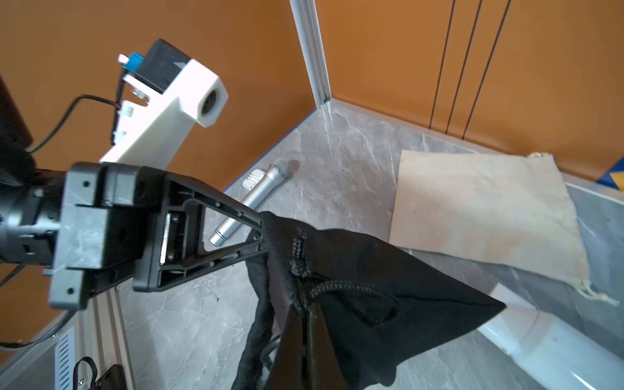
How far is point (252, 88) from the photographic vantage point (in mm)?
558

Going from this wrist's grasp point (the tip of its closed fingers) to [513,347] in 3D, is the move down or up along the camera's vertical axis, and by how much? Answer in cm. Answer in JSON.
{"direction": "down", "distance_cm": 10.6}

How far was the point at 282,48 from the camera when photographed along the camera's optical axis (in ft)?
1.853

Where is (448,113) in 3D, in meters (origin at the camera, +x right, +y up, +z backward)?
(0.310, 0.156, -0.471)

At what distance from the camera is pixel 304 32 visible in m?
0.573

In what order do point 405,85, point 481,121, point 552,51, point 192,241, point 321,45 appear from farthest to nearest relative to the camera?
1. point 321,45
2. point 405,85
3. point 481,121
4. point 552,51
5. point 192,241

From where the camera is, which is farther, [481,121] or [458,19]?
[481,121]

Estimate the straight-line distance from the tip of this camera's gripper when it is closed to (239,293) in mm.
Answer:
350

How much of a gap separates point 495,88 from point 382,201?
0.870 ft

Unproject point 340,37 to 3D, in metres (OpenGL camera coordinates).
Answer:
(0.088, 0.355, -0.545)

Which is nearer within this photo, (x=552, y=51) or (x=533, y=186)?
(x=552, y=51)

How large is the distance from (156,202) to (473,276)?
39.8 centimetres

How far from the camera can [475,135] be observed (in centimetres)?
45.8

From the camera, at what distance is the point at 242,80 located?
1.745ft

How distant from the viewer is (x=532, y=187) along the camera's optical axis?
1.179ft

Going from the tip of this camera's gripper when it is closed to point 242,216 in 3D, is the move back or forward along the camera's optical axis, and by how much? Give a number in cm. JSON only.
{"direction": "forward", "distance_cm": 5.2}

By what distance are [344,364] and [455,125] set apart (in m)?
0.532

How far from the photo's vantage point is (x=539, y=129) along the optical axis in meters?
0.375

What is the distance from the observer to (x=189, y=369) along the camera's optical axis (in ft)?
1.149

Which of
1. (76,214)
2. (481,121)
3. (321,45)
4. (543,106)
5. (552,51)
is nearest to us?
(76,214)

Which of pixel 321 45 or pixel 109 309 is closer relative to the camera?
pixel 109 309

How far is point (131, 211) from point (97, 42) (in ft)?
1.355

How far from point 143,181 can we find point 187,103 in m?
0.058

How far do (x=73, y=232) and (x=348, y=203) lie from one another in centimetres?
39.6

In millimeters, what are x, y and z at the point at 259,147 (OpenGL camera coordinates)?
(-134, 120, -647)

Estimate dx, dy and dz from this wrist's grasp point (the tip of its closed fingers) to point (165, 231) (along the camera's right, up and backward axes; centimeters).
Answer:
(-8.2, 2.9, -3.2)

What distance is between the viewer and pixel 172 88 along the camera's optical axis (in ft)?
0.454
